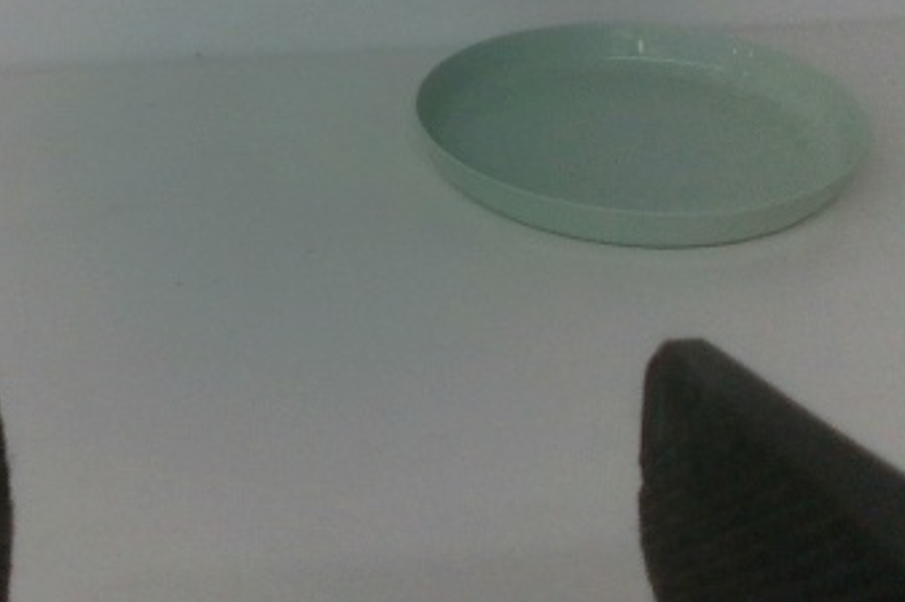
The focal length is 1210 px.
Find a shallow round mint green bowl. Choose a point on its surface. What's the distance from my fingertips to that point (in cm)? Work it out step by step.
Where the fingertips would meet: pixel (332, 450), depth ~ 11.9 cm
Shallow round mint green bowl: pixel (643, 130), depth ~ 54.8 cm
Forward = object depth - fingertip depth = 54.8 - 11.9 = 42.9 cm
Right of the fingertips ~ 15.4 cm
Down from the fingertips ~ -3.2 cm
Total distance = sqrt(forward**2 + right**2 + down**2) = sqrt(42.9**2 + 15.4**2 + (-3.2)**2) = 45.7 cm
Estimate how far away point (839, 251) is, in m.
0.461
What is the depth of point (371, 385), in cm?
40.3
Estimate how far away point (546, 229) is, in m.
0.479
